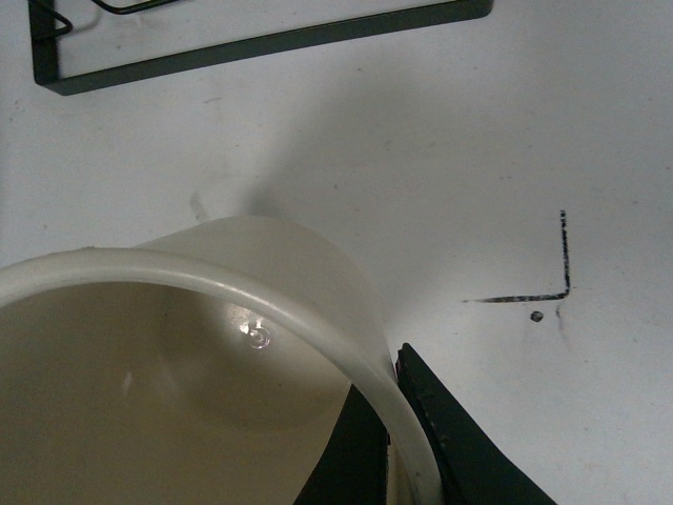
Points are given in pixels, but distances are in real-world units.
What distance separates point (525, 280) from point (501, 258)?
1.4 cm

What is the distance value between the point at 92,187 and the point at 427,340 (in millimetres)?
191

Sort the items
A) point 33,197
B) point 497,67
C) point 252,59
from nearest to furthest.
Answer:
point 497,67 → point 252,59 → point 33,197

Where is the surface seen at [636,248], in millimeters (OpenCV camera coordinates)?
(122, -4, 168)

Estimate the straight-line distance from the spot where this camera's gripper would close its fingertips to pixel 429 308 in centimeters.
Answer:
9.1

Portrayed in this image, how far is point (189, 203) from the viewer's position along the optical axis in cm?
21.1

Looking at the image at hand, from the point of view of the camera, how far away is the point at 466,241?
7.19 inches

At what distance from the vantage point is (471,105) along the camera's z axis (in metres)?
0.183

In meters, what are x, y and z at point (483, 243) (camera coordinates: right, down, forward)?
(0.063, -0.006, 0.181)

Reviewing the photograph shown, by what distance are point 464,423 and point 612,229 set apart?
5.52 inches

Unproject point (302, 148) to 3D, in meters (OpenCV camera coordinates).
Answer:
(-0.017, -0.052, 0.199)

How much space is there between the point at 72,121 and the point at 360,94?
160 millimetres

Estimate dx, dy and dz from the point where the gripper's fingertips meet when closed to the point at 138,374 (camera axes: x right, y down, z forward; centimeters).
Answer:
(-7.5, 1.7, 4.0)

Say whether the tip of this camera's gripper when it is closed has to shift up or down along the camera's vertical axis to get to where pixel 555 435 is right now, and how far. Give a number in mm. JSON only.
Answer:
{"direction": "down", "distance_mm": 52}

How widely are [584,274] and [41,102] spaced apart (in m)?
0.291

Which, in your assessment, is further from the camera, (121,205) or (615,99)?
(121,205)

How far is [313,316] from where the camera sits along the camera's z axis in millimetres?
61

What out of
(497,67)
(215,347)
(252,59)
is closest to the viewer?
(215,347)

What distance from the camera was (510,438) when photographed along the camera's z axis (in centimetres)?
17.7

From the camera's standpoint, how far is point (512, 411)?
177 millimetres

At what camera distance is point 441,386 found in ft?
0.267

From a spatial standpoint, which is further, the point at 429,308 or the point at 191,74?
the point at 191,74

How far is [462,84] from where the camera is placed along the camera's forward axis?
0.184 m

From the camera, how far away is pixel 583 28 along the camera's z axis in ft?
0.570

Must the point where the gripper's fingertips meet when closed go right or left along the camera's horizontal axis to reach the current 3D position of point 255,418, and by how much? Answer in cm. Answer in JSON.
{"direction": "left", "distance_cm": 3.8}

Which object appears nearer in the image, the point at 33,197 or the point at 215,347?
the point at 215,347
